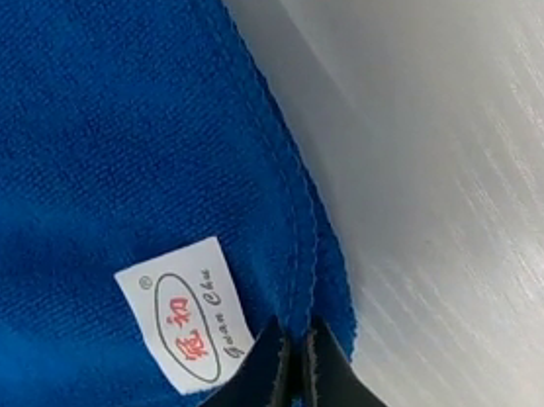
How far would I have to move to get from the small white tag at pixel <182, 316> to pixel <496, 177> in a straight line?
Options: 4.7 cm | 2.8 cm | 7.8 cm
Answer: 7.8 cm
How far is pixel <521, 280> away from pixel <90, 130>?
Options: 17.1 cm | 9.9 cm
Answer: 9.9 cm
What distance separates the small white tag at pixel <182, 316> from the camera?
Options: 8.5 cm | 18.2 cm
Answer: 18.2 cm
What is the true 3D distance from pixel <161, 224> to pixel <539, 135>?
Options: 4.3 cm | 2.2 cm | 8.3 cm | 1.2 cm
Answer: 8.3 cm
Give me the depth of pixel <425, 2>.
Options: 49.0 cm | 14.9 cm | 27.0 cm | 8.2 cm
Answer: 14.9 cm
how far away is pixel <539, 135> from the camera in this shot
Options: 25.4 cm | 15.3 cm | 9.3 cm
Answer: 15.3 cm
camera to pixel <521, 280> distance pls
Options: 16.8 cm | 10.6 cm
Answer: 16.8 cm
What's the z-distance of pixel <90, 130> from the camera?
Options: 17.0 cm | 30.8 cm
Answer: 17.0 cm
